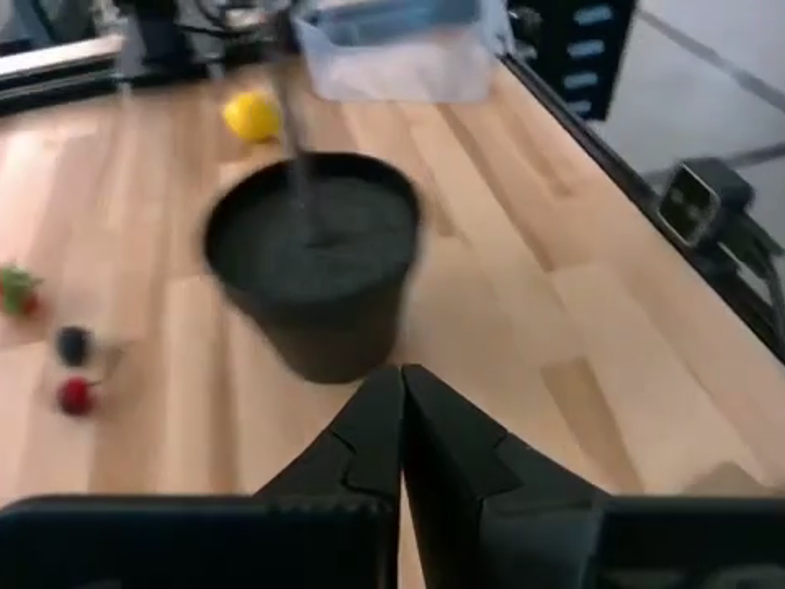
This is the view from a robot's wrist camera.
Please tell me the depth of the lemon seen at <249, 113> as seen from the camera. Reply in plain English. Around 48.3 centimetres.
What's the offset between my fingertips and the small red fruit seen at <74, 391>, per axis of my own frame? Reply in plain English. The small red fruit seen at <74, 391> is 18.8 centimetres to the left, 11.0 centimetres down and 19.0 centimetres forward.
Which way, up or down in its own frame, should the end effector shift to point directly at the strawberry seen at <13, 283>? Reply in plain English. In the gripper's frame, pointing straight at the strawberry seen at <13, 283> requires the gripper to move down.
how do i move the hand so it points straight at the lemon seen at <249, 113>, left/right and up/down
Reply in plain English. Roughly 11.4 centimetres to the left and 5.0 centimetres up.
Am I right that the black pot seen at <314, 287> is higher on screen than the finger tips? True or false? True.
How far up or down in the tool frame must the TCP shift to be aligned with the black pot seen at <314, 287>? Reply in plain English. The up/down move of the end effector in its own frame that lines it up with the black pot seen at <314, 287> is 2.6 centimetres down.
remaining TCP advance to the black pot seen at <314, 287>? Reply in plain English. Estimated 14.6 centimetres.
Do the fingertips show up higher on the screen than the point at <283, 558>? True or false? True.
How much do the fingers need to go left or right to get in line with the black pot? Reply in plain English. Just about 3.3 centimetres to the left.
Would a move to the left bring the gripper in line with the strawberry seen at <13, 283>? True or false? True.
